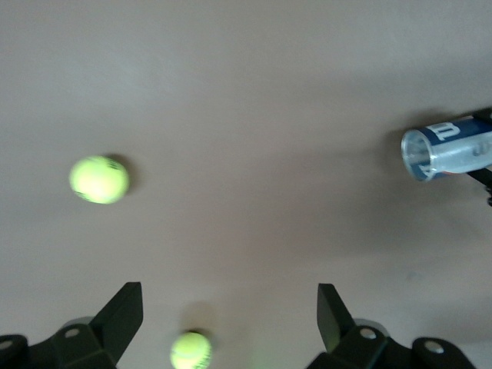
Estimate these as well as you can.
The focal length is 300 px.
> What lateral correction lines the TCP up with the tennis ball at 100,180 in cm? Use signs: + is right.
-19
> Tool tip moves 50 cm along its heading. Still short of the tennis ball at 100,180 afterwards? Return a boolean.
False
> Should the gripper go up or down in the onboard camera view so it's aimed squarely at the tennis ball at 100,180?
up
